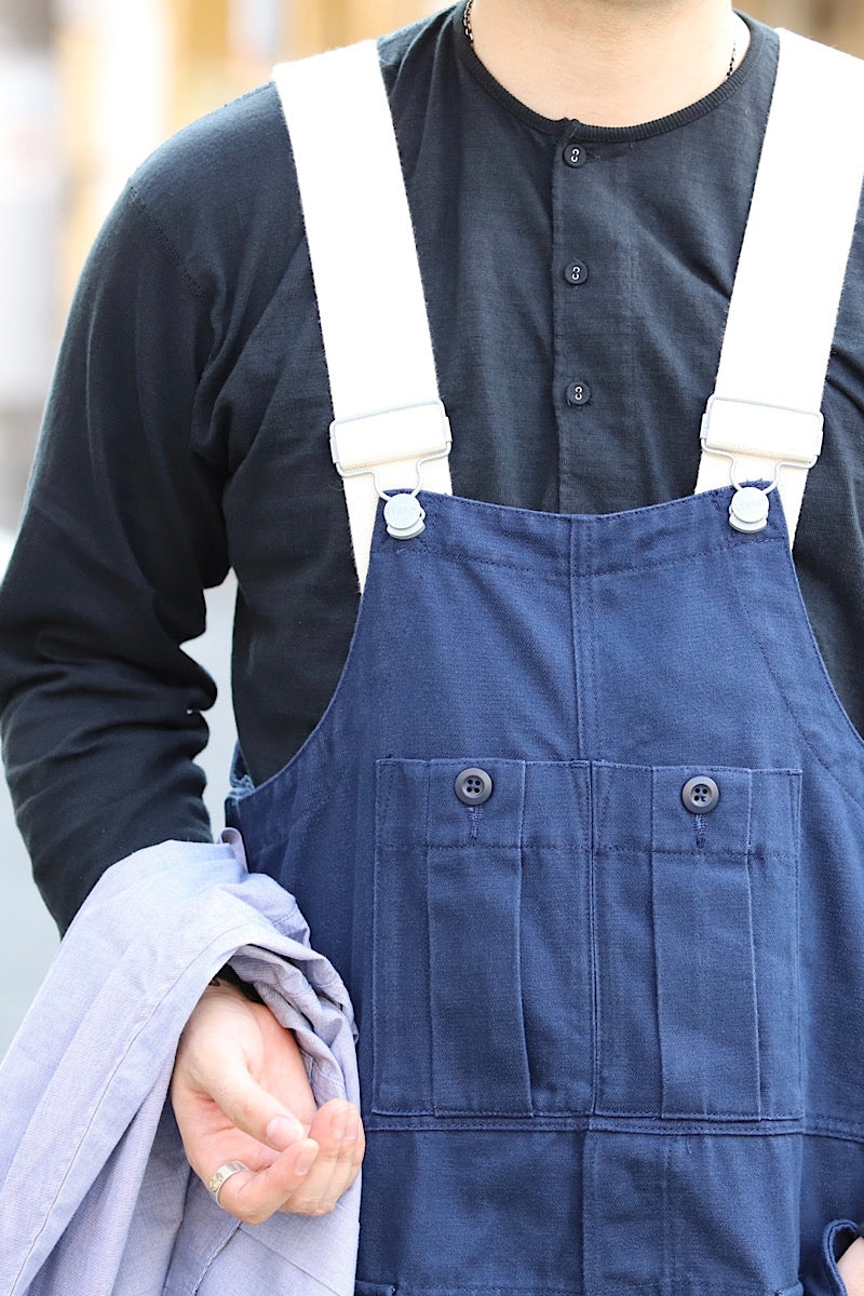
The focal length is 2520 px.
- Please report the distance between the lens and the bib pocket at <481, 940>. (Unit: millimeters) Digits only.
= 1207
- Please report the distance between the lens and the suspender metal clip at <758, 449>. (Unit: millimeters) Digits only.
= 1237
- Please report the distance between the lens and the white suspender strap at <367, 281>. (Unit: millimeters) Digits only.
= 1267
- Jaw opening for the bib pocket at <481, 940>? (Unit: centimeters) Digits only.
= 10.3
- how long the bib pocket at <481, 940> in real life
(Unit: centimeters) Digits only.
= 17.1
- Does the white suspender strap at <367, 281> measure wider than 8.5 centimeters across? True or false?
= False.
